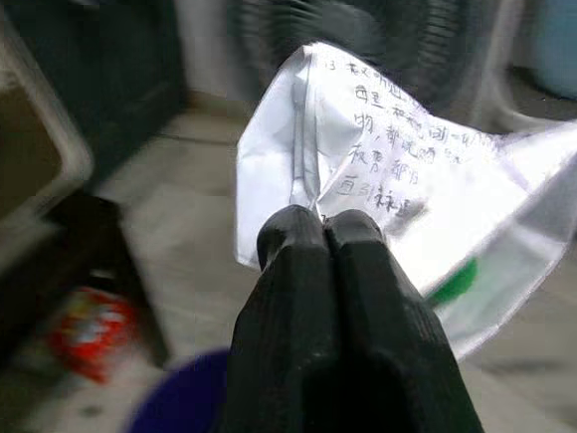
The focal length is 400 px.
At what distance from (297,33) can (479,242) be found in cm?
32.5

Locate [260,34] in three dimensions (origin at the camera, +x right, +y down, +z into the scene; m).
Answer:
(-0.029, -0.184, 0.399)

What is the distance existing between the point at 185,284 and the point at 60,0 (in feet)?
2.472

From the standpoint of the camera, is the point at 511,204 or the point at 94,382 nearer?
the point at 511,204

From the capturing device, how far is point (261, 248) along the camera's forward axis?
0.088m

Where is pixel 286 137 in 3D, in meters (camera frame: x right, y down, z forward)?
(-0.001, -0.024, 0.121)

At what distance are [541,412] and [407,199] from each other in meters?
0.926

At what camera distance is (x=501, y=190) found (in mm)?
124

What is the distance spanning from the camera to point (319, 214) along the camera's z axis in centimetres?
11.3

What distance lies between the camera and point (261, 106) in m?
0.129

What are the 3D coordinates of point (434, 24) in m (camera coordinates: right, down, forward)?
(0.132, -0.174, 0.357)

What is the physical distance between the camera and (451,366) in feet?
0.199

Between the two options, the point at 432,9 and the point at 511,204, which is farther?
the point at 432,9

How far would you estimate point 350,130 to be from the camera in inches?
4.72

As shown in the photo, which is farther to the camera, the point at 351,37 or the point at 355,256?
the point at 351,37

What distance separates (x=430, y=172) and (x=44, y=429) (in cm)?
95.1

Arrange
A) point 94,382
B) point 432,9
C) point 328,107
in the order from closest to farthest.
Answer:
1. point 328,107
2. point 432,9
3. point 94,382

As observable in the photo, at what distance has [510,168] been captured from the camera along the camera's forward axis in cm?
12.6

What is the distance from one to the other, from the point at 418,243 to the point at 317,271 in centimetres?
6.7

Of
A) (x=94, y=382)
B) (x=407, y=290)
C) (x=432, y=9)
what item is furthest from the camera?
(x=94, y=382)

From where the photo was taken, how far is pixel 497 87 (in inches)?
37.69

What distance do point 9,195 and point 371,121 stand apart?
411 mm

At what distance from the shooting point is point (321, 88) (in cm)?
12.0
